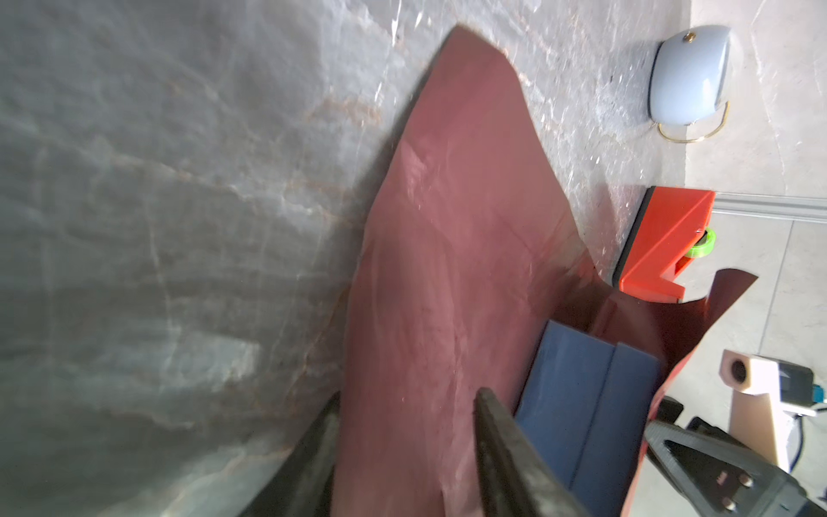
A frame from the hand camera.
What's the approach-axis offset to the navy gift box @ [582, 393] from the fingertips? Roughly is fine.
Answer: 8 centimeters
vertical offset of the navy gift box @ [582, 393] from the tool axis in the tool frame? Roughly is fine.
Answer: 10 centimeters down
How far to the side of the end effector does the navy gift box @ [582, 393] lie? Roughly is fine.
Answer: 13 centimeters right
